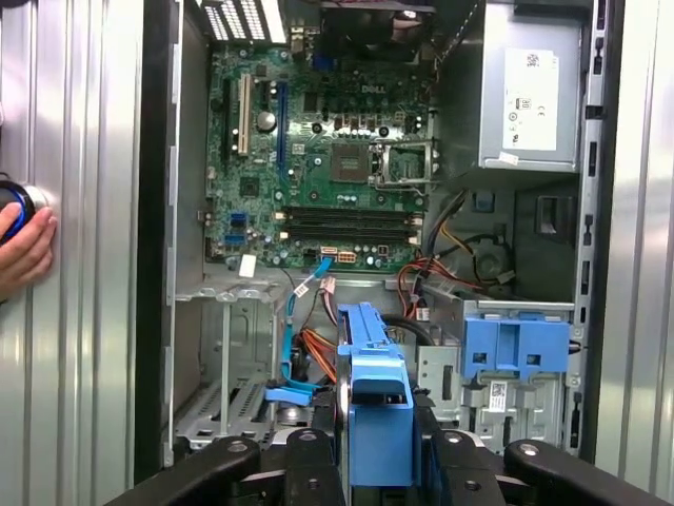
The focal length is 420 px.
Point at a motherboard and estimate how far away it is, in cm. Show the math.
Location: (321, 148)
Edges: (207, 153), (437, 166)
Span in the image = √((437 − 207)² + (166 − 153)²) = 230 px
Physical span ≈ 24.8 cm
Distance = focal length × physical span ÷ span in the image = 420 × 24.8 ÷ 230 = 45.3 cm
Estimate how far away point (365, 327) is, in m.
0.207
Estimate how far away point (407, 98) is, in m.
0.459
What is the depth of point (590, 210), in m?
0.320
